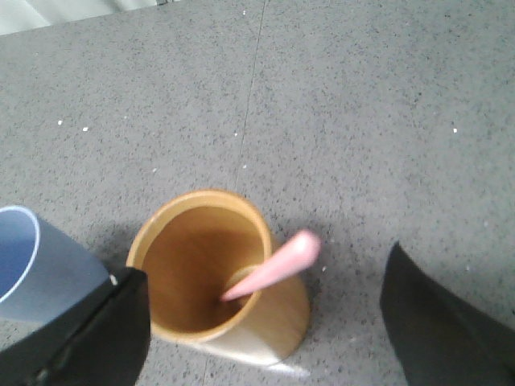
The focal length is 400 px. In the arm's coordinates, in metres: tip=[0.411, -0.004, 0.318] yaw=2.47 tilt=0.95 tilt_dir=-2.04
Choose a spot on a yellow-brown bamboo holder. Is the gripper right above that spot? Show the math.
Yellow-brown bamboo holder: pixel (218, 274)
Going straight down, the gripper lands at: (347, 376)
Gap right in the image ~ -0.082 m
Gap up in the image ~ 0.068 m
Image right, in the arm's axes = (cos(yaw), sin(yaw)) = (cos(2.47), sin(2.47)) = (-0.783, 0.622)
Image up, in the arm's axes = (-sin(yaw), cos(yaw)) = (-0.622, -0.783)
Move = gap right * image right + gap up * image up = -0.082 * (-0.783, 0.622) + 0.068 * (-0.622, -0.783) = (0.022, -0.104) m
New position = tip + move = (0.411, -0.004) + (0.022, -0.104) = (0.433, -0.108) m
Length of the move = sqrt(0.022**2 + (-0.104)**2) = 0.106 m
Lined up (within 0.02 m)? 0.106 >= 0.02, so no
